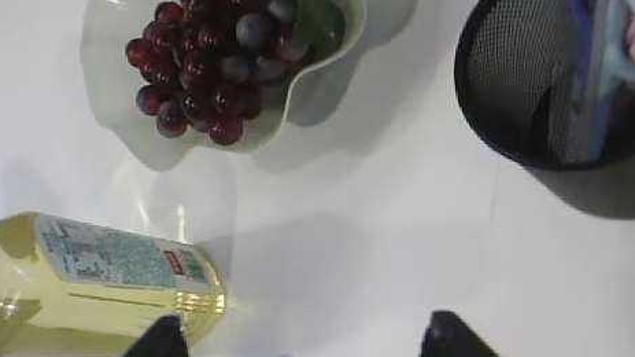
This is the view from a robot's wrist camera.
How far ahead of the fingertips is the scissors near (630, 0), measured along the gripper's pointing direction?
11.1 centimetres

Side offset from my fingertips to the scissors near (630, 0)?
10.4 centimetres to the right

